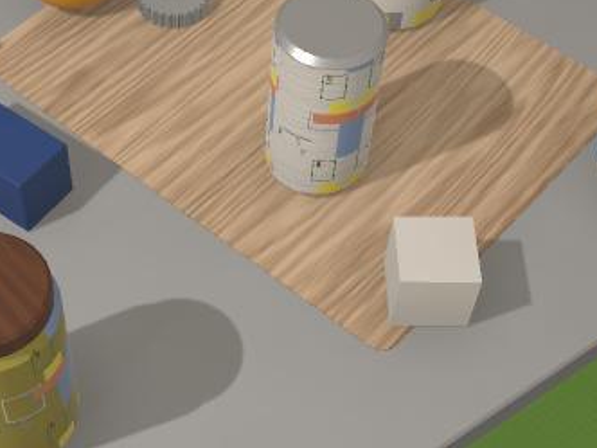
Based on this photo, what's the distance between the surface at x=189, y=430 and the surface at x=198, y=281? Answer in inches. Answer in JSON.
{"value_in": 4.0}
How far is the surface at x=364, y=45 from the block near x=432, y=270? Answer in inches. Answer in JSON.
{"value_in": 5.2}
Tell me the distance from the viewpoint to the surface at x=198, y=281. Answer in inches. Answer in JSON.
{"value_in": 29.7}
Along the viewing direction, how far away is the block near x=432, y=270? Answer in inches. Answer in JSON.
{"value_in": 28.1}
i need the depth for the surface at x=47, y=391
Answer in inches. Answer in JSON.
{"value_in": 24.5}
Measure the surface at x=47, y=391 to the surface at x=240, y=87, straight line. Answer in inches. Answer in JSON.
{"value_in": 11.9}
